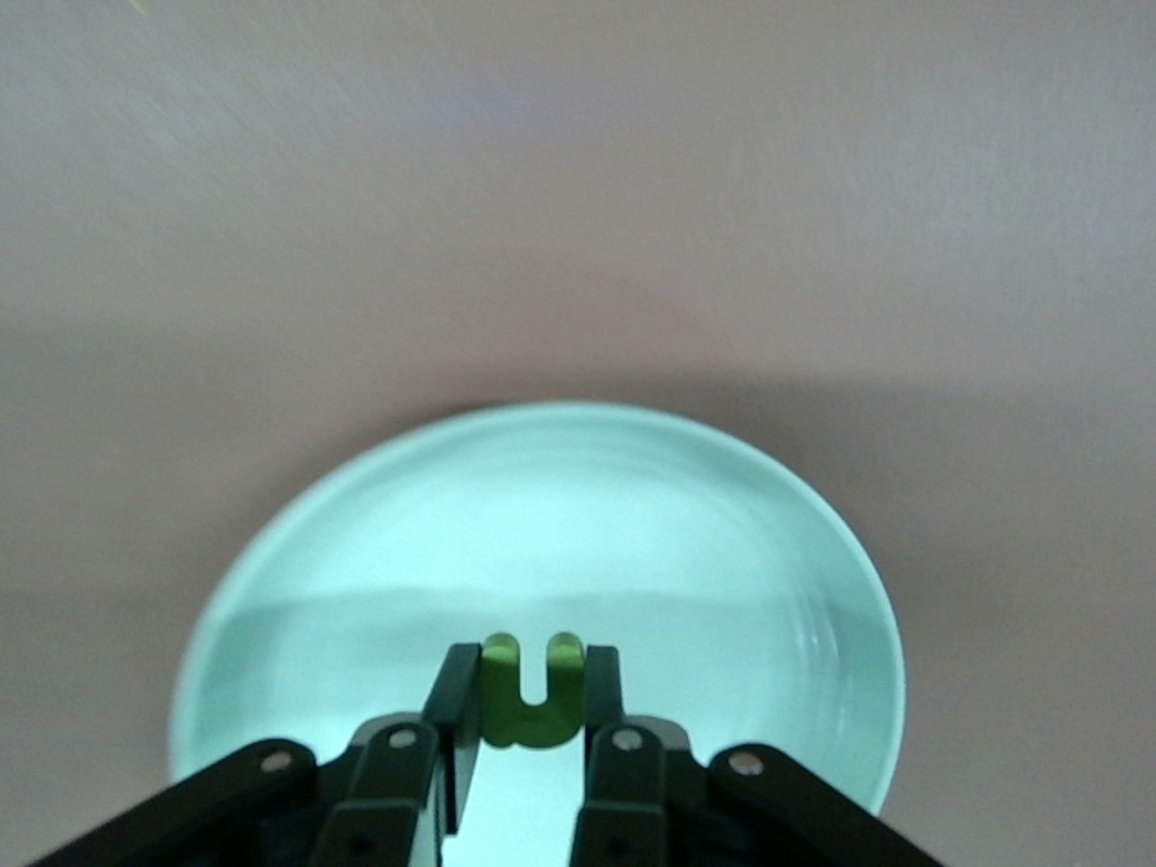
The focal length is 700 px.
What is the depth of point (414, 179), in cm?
17.5
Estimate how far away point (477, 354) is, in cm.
18.7
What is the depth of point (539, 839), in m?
0.220
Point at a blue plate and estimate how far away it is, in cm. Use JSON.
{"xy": [633, 528], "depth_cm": 19.8}
